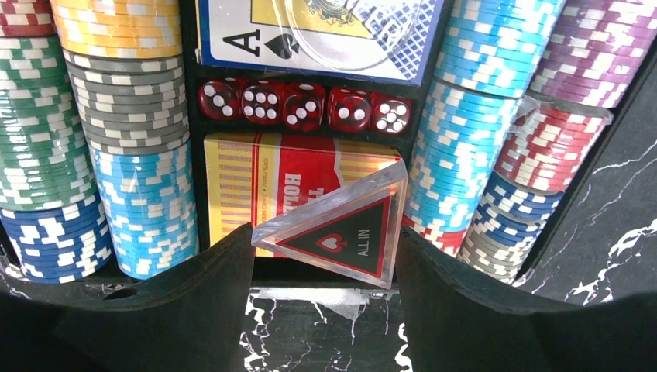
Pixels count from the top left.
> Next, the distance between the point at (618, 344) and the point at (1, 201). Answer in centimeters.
About 19.2 centimeters.
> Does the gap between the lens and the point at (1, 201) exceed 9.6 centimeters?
yes
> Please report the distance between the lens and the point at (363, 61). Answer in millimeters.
134 millimeters, roughly.
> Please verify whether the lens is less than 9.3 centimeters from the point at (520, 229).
no
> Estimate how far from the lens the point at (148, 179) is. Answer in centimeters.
13.7 centimeters.
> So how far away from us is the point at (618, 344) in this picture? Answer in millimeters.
39 millimeters or so.
